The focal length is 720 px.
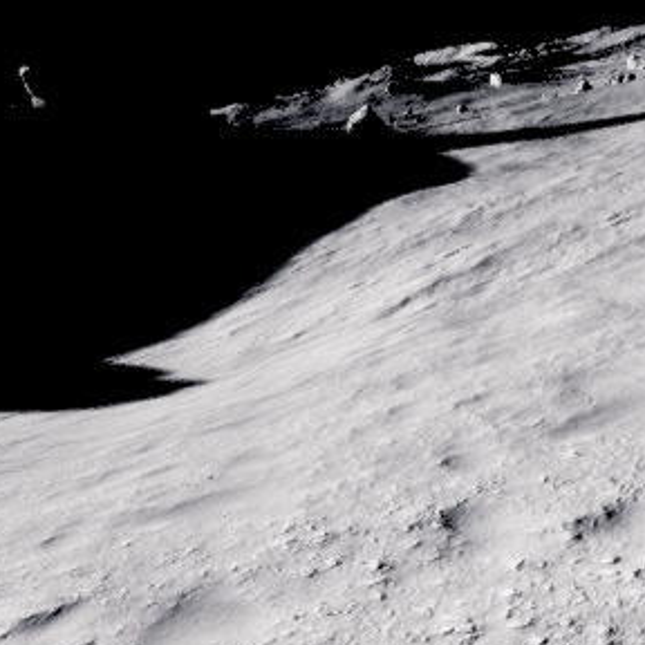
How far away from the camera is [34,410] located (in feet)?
61.5

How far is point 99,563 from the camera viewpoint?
19.9 feet

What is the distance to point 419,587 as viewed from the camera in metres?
4.54

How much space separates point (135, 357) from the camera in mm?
24445

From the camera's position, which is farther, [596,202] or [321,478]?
[596,202]

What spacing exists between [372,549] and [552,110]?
232 ft

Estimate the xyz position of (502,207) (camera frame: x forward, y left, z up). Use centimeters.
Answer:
(3266, -742, 457)

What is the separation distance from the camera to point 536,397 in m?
8.47

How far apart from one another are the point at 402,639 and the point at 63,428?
12.8m

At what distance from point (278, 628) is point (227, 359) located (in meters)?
16.7

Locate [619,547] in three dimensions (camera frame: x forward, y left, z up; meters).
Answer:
(4.54, -1.82, -1.43)

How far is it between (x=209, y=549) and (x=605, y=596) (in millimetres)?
3235

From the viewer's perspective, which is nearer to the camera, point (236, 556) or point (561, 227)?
point (236, 556)

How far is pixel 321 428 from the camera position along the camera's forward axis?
31.9ft

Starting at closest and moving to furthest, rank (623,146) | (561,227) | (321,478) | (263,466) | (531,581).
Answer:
1. (531,581)
2. (321,478)
3. (263,466)
4. (561,227)
5. (623,146)

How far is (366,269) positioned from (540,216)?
6.45 meters

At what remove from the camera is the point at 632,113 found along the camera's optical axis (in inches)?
2318

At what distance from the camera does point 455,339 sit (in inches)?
535

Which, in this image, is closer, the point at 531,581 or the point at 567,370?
the point at 531,581

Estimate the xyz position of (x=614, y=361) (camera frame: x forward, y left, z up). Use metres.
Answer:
(9.24, -3.50, -0.56)

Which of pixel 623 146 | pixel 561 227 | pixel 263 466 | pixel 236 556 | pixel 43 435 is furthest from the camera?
pixel 623 146

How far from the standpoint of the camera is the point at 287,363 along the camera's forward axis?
57.2 ft

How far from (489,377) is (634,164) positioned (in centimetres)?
2653
